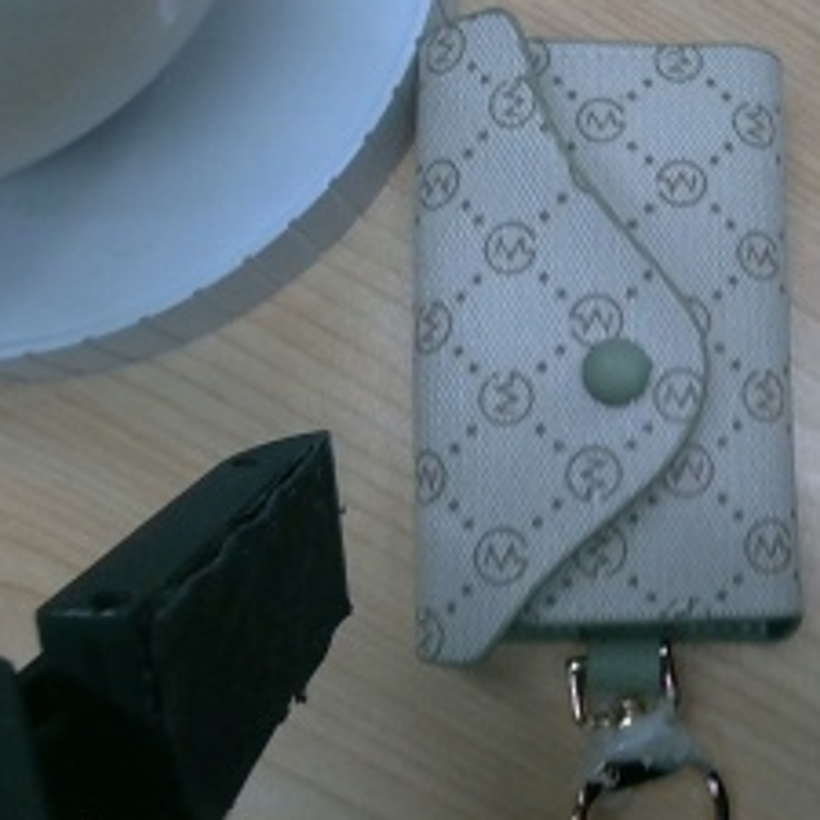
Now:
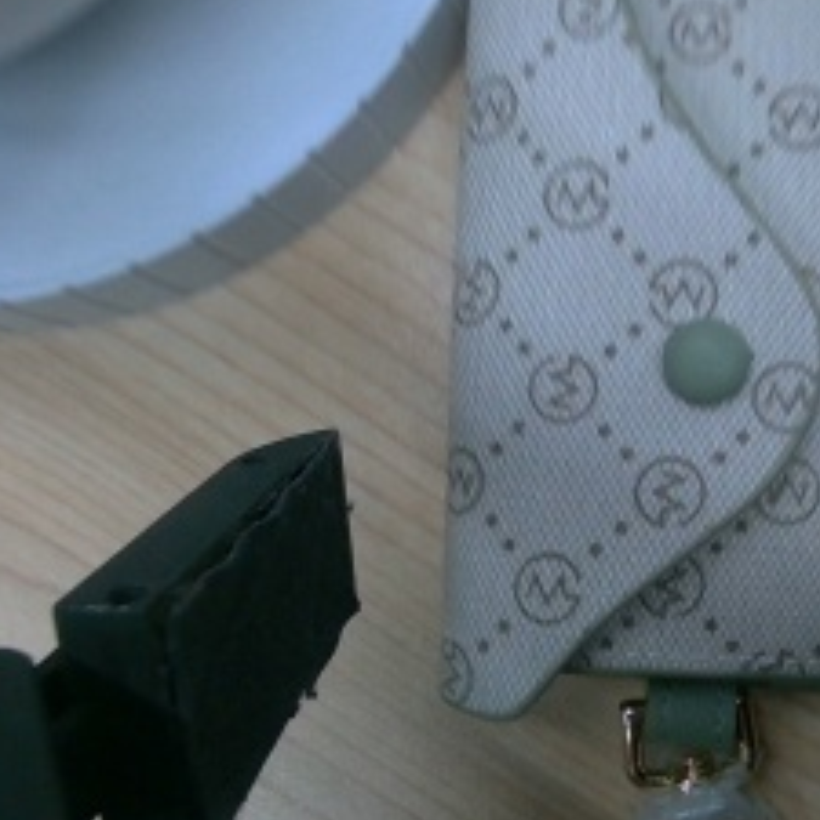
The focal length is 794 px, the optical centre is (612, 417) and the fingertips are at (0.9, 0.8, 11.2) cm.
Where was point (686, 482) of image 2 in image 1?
[606, 465]
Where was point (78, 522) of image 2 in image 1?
[89, 543]
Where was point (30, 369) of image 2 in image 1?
[45, 414]
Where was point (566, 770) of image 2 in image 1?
[522, 725]
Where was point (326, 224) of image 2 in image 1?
[301, 280]
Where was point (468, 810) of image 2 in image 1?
[440, 767]
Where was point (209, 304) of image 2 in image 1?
[203, 351]
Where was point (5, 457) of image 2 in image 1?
[22, 491]
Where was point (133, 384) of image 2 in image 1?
[137, 422]
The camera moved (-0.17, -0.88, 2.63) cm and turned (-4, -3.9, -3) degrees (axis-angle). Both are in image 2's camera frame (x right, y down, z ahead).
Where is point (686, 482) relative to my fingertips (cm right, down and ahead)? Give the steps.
Same point in image 1: (606, 465)
Lens distortion: small
Without the rotation = (606, 465) rotated by (4, 3.9, 3) degrees = (659, 411)
Disparity in y = 411 - 482 = -71 px
Pixels from centre = 411 - 417 = -6 px
Depth = (focal length · move down - pixels from centre · move ahead) / disparity = (794 · (-0.88) - (-6) · 2.63) / (-71) = (-698.72 - (-15.78)) / (-71) = -682.94 / (-71) = 9.6 cm
Right of the camera = (x - centre x) · depth / focal length = (686 - 612) · 9.6 / 794 = 0.9 cm
Down from the camera = (y - centre y) · depth / focal length = (482 - 417) · 9.6 / 794 = 0.8 cm
From the fingertips = (right, down, depth) - fingertips = (0.9, 0.8, 9.6) - (0.9, 0.8, 11.2) = (0.0, 0.0, -1.6) cm
Between the fingers? yes
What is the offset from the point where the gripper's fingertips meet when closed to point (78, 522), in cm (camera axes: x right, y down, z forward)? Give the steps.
Same point in image 1: (89, 543)
Lens distortion: small
Without the rotation = (89, 543) rotated by (4, 3.9, 3) degrees = (163, 458)
Disparity in x = 163 - 78 = 85 px
Pixels from centre = 163 - 612 = -449 px
Depth = (focal length · move right - pixels from centre · move ahead) / disparity = (794 · (-0.17) - (-449) · 2.63) / 85 = (-134.98 - (-1180.87)) / 85 = 1045.89 / 85 = 12.3 cm
Right of the camera = (x - centre x) · depth / focal length = (78 - 612) · 12.3 / 794 = -8.3 cm
Down from the camera = (y - centre y) · depth / focal length = (522 - 417) · 12.3 / 794 = 1.6 cm
From the fingertips = (right, down, depth) - fingertips = (-8.3, 1.6, 12.3) - (0.9, 0.8, 11.2) = (-9.2, 0.8, 1.1) cm
Between the fingers? no
